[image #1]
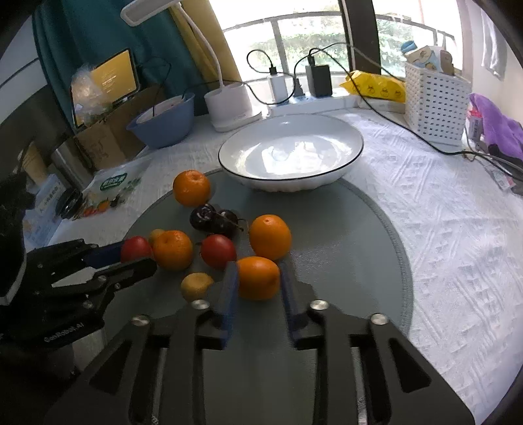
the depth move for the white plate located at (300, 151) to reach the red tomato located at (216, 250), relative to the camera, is closer
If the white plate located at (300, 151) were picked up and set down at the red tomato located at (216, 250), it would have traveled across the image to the left.
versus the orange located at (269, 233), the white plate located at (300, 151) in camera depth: farther
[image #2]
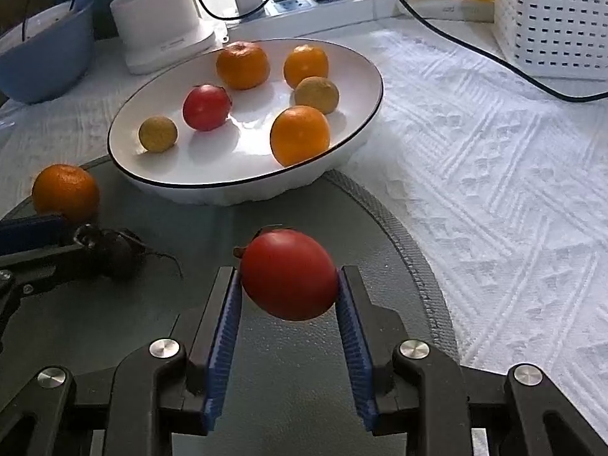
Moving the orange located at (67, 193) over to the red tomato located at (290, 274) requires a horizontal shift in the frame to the right.
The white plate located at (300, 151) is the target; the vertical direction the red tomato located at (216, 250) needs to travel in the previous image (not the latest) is up.
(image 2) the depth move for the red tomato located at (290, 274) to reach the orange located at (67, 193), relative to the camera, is farther
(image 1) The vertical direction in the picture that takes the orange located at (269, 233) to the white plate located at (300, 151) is up.
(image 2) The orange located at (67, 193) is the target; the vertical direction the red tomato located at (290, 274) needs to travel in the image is up.
